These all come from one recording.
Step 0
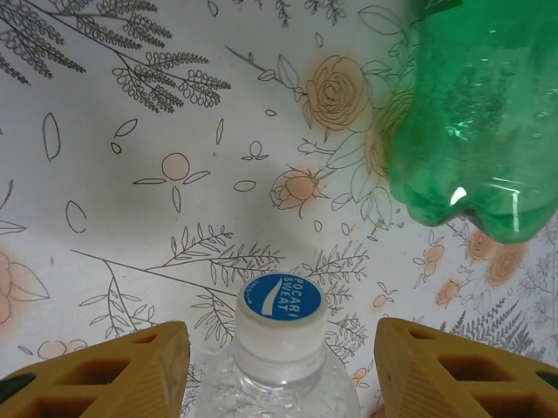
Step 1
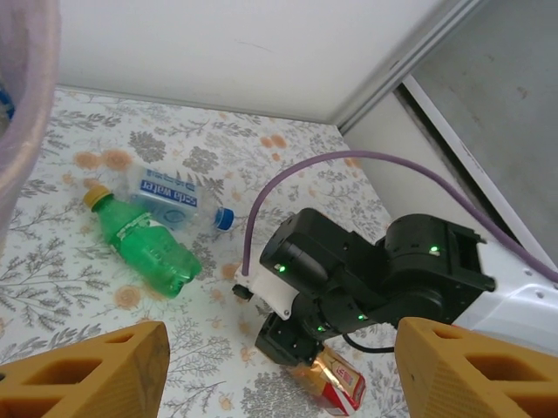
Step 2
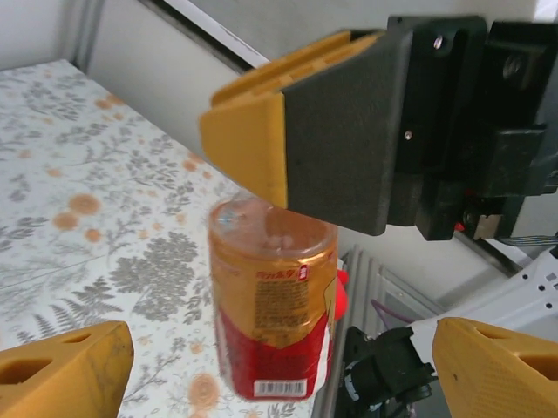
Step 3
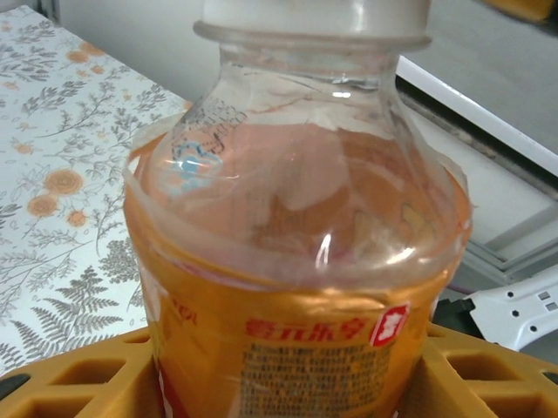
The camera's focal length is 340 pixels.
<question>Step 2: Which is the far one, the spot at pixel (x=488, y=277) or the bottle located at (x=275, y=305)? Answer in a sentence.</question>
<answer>The farther one is the spot at pixel (x=488, y=277).</answer>
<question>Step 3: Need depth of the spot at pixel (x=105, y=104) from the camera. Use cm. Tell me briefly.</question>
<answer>Roughly 51.8 cm.</answer>
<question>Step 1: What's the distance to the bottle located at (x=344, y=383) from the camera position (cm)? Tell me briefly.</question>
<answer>Depth: 43.0 cm.</answer>
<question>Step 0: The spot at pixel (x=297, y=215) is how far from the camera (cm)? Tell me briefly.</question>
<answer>Around 14.1 cm.</answer>
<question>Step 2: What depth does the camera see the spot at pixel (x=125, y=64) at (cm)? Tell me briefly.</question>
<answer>Approximately 77.4 cm.</answer>
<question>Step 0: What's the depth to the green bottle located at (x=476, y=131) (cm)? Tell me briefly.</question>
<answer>Somewhere near 10.5 cm.</answer>
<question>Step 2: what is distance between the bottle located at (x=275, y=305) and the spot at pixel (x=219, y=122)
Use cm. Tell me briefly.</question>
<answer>Roughly 7.5 cm.</answer>
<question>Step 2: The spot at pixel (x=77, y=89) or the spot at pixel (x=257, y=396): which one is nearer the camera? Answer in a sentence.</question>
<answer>The spot at pixel (x=257, y=396) is in front.</answer>
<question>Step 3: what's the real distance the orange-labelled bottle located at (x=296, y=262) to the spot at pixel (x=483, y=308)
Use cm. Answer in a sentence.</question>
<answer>That's roughly 36.9 cm.</answer>
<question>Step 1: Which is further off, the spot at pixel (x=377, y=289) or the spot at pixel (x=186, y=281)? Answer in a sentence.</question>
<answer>The spot at pixel (x=186, y=281) is further.</answer>
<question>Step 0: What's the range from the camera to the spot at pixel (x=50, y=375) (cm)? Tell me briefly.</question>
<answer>About 6.4 cm from the camera.</answer>
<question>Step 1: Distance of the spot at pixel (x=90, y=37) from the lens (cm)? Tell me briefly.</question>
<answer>Roughly 51.0 cm from the viewpoint.</answer>
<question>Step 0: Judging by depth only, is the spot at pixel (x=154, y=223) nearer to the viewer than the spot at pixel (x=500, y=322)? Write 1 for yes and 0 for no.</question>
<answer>1</answer>
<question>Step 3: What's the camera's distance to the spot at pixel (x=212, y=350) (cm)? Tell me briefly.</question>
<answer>5.3 cm.</answer>
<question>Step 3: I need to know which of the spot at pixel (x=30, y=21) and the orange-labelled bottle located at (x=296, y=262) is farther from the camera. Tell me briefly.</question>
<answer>Probably the spot at pixel (x=30, y=21).</answer>
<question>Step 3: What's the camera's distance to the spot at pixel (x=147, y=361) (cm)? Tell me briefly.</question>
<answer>About 7.0 cm.</answer>
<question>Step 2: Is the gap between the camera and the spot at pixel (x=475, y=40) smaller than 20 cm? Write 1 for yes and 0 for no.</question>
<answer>1</answer>
